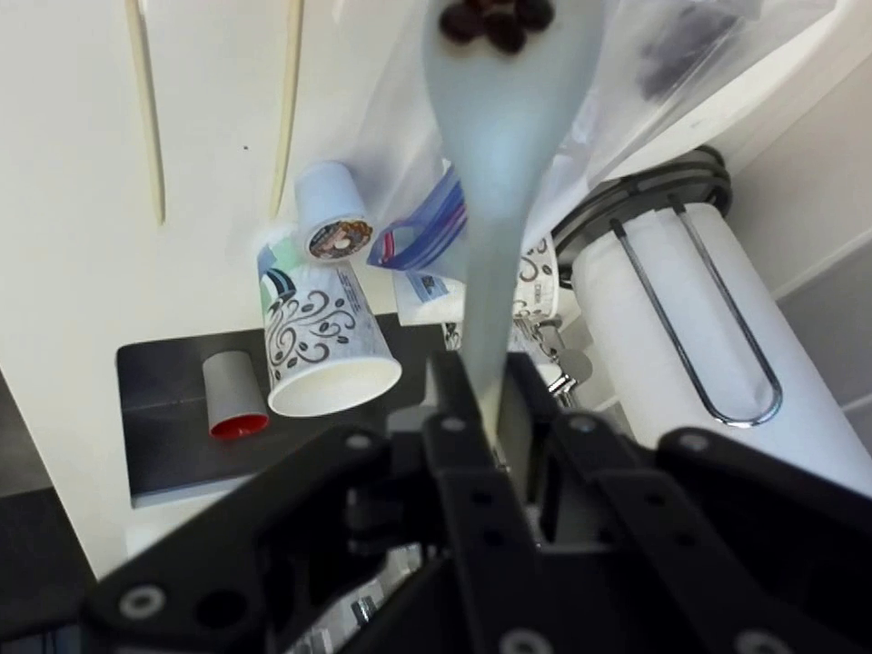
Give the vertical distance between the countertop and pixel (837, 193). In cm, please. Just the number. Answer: 3.6
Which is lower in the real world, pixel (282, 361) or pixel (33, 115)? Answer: pixel (33, 115)
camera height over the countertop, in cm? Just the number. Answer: 26.0
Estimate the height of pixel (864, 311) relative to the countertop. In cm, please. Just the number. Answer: 12.7
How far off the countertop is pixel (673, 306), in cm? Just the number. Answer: 11.4
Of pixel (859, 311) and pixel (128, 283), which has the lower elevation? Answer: pixel (128, 283)
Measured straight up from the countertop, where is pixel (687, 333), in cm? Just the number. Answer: 13.5
